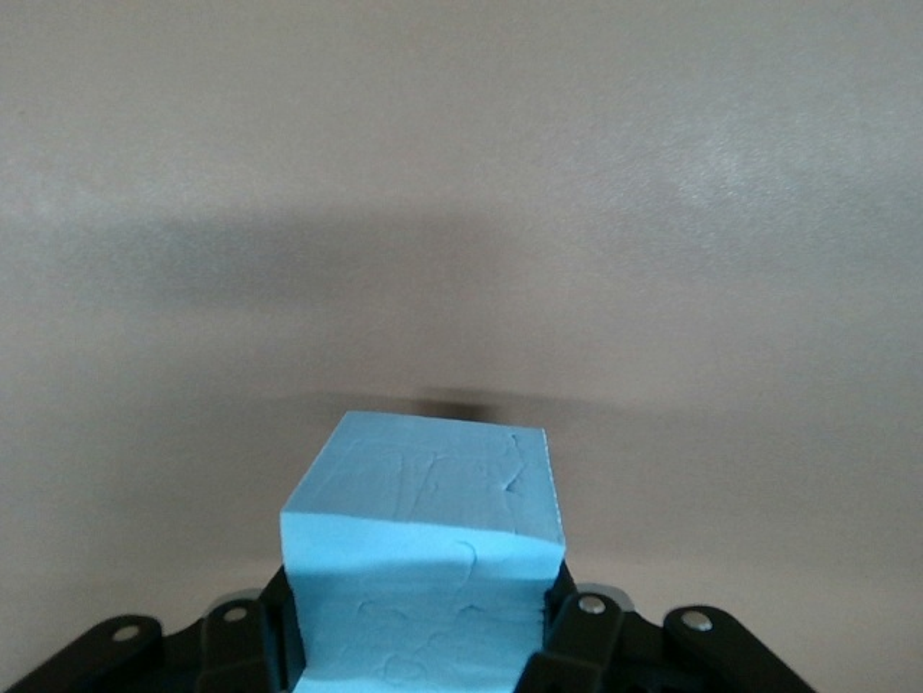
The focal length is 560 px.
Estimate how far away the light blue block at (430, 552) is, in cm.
11.8
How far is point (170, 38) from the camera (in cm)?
18.0
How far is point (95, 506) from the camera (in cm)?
21.4
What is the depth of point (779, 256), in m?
0.188
